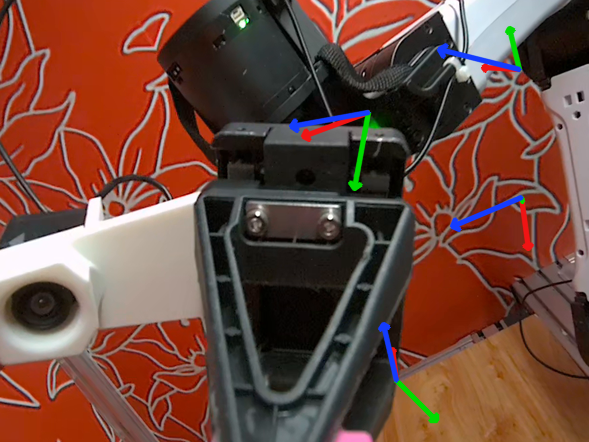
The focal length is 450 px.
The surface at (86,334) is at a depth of 15.4 centimeters.
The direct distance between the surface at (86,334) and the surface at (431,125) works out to 21.9 centimeters.
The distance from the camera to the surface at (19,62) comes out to 70.2 centimeters.
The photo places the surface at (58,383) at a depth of 80.0 centimeters.
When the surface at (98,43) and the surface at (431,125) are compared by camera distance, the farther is the surface at (98,43).
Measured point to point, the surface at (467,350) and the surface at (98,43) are 70.7 centimeters apart.
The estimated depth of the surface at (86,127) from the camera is 72.4 centimeters.
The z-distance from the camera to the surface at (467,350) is 67.5 centimeters.
